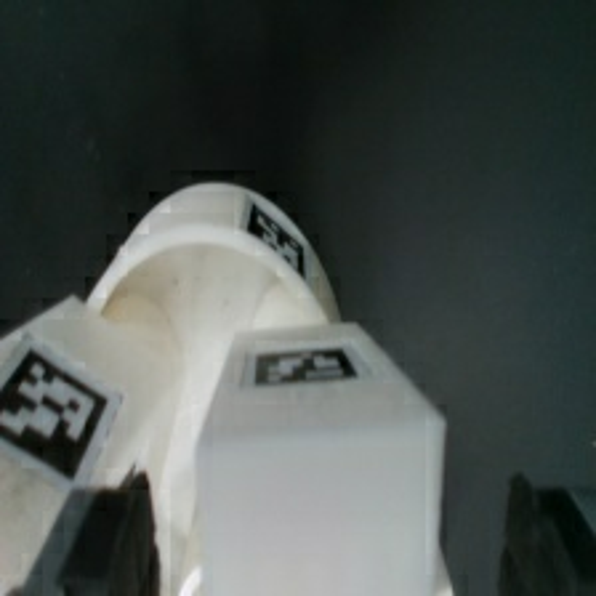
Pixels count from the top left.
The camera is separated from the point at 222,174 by 15cm.
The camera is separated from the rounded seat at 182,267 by 15cm.
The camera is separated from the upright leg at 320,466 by 6cm.
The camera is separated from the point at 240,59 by 14cm.
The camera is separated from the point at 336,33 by 14cm.
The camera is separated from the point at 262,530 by 6cm.
